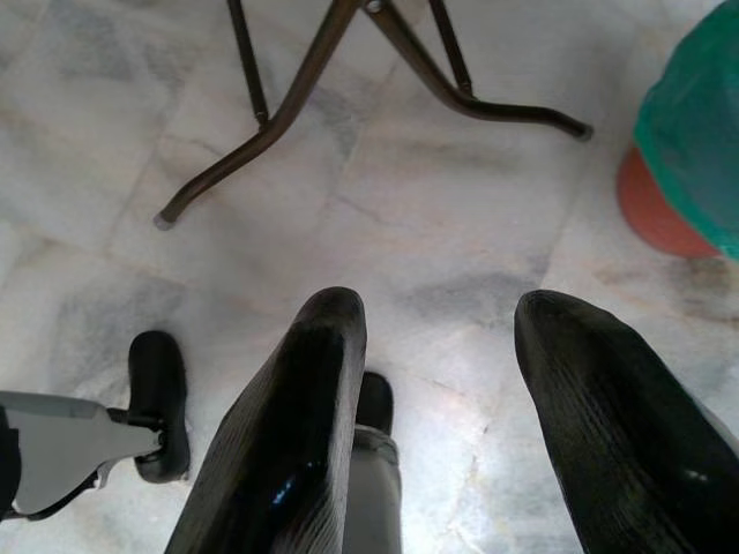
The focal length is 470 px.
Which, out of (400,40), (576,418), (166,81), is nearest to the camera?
(576,418)

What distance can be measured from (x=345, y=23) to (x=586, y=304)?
36.5 centimetres

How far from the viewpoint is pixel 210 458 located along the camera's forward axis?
0.061 metres

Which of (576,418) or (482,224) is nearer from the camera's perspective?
(576,418)

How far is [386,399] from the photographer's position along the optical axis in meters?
0.620

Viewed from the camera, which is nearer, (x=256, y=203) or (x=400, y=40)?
(x=400, y=40)

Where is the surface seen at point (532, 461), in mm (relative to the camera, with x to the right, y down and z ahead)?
(217, 251, 626)

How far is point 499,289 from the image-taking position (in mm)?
667

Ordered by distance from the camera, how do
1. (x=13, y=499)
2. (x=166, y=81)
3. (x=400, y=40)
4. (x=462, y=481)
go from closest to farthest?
(x=13, y=499) < (x=400, y=40) < (x=462, y=481) < (x=166, y=81)

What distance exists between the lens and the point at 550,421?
83 mm

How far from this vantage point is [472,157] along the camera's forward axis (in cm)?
70.0

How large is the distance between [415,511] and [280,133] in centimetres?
50.7

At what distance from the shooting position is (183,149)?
0.707m

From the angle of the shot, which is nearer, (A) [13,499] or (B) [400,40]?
(A) [13,499]

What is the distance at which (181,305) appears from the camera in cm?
66.7

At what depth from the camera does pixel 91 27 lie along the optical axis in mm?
756

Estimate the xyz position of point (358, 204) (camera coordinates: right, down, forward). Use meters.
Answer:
(-0.019, -0.102, 0.688)

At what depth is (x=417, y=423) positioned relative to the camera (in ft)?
2.086

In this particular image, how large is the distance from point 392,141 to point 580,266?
331 mm

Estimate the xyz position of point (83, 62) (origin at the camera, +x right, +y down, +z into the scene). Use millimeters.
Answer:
(-462, -340, 745)

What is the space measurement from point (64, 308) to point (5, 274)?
10.6 cm

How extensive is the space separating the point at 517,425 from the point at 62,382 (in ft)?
2.085

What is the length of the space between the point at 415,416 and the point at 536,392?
574mm
